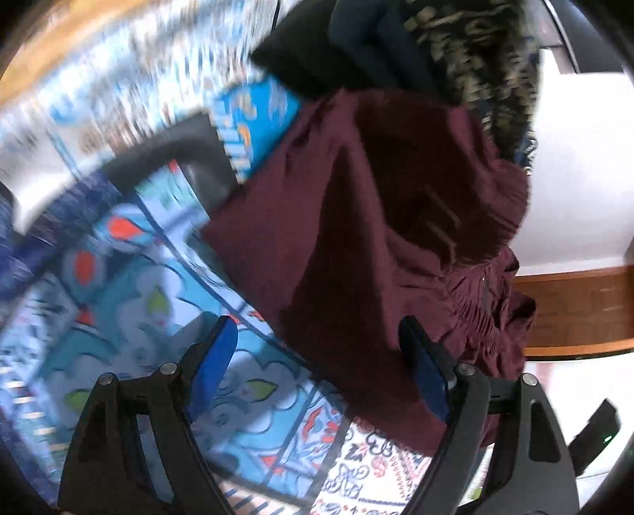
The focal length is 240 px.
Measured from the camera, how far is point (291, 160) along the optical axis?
0.123 meters

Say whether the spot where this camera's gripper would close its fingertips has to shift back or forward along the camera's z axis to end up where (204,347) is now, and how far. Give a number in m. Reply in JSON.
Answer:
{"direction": "back", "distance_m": 0.050}

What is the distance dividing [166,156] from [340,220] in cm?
10.2

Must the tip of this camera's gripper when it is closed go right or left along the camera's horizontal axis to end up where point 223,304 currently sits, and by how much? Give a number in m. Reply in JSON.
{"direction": "left", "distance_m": 0.056}

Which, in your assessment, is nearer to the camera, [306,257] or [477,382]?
[477,382]

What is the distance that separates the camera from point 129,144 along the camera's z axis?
0.291ft

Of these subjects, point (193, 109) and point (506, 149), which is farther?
point (506, 149)

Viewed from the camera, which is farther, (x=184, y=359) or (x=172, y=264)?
(x=172, y=264)

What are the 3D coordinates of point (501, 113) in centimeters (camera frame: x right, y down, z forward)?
(13.2, -10.2, 11.4)

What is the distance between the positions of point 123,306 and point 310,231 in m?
0.110

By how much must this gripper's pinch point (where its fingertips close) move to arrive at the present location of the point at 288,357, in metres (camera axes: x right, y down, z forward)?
(-0.019, 0.029, 0.014)

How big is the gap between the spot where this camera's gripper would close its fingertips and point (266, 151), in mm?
110

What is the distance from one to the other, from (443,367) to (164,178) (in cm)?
15.6

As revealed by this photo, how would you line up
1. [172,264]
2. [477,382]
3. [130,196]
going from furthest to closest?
[172,264]
[130,196]
[477,382]

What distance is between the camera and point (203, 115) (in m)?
0.109

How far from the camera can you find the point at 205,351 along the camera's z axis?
0.256 ft

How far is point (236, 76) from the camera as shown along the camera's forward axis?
0.132 metres

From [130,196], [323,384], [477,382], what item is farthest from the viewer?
[323,384]

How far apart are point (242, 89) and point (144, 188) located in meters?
0.088

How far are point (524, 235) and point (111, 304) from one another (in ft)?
7.666

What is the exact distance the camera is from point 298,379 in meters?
0.140

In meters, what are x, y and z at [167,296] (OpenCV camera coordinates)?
(-0.082, 0.022, 0.114)

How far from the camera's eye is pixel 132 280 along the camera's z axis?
0.102 meters

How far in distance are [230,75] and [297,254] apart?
0.137 m

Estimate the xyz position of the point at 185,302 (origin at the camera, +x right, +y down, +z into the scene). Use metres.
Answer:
(-0.074, 0.026, 0.120)

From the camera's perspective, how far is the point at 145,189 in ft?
0.341

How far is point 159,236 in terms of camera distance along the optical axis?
11.4 centimetres
